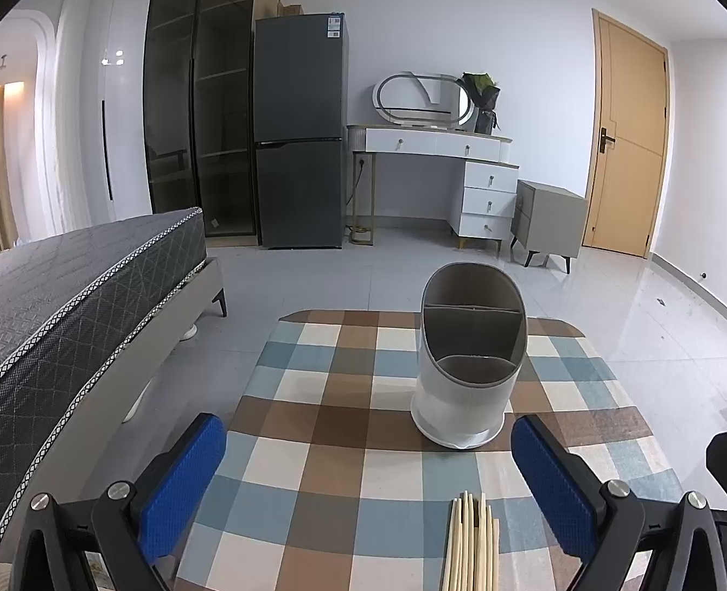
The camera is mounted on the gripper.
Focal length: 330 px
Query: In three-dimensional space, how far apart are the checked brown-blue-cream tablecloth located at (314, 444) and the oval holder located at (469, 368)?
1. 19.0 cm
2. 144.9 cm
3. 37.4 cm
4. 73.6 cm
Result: 1
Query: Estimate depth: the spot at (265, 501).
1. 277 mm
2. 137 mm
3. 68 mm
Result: 1
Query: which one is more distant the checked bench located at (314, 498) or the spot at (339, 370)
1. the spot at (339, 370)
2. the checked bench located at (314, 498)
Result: 1
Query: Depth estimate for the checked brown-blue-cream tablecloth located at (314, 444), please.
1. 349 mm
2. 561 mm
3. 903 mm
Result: 1
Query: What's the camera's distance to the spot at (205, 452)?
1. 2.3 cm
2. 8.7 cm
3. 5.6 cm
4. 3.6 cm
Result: 2
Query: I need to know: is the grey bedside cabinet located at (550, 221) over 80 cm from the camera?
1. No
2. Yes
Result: 2
